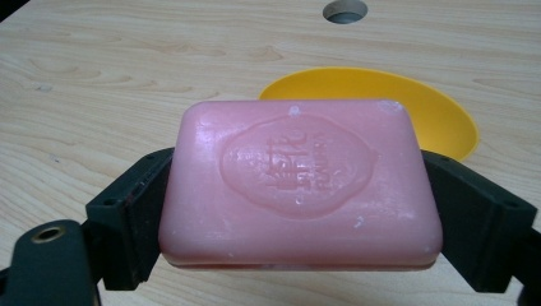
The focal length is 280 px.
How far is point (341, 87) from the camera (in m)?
0.192
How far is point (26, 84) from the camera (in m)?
0.346
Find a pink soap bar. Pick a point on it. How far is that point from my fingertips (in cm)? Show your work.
Where the fingertips would meet: pixel (292, 169), depth: about 11.2 cm
Pink soap bar: pixel (299, 193), depth: about 7.3 cm
Ahead = object depth - fingertip depth = 7.3 - 11.2 = -3.9 cm
Right of the fingertips: about -0.1 cm
Down from the fingertips: about 0.4 cm
Total distance = sqrt(ahead^2 + right^2 + down^2) = sqrt((-3.9)^2 + (-0.1)^2 + 0.4^2) = 3.9 cm
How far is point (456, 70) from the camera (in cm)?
23.9
